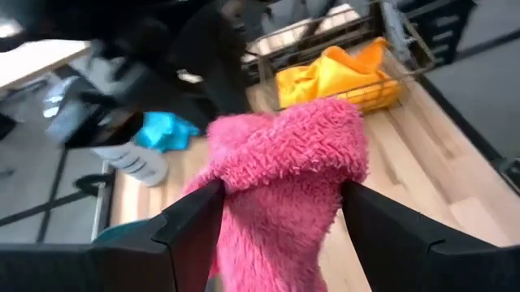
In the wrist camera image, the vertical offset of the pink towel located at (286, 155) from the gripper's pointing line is 1.9 cm up.
